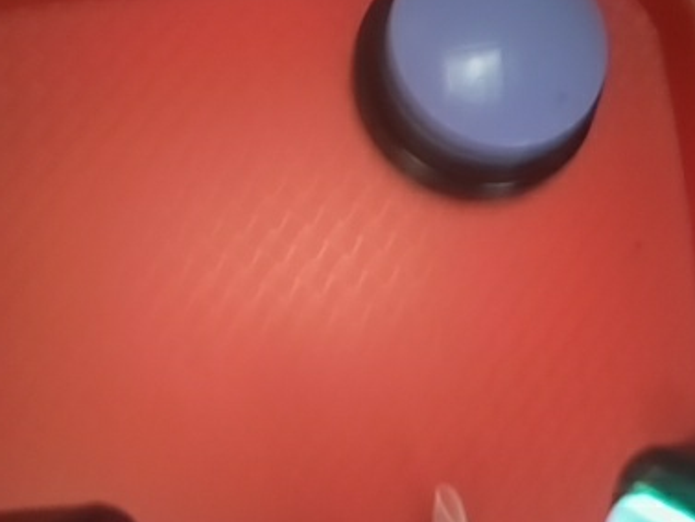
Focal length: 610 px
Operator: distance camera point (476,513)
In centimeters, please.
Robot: Maybe 21 centimeters.
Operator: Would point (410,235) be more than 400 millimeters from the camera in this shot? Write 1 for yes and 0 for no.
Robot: 0
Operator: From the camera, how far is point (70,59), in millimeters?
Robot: Estimated at 217 millimeters.
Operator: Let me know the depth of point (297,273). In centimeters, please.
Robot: It's about 21 centimeters away.
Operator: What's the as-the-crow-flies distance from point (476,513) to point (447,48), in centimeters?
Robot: The distance is about 16 centimeters.
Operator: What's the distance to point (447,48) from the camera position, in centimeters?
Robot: 19 centimeters, roughly.
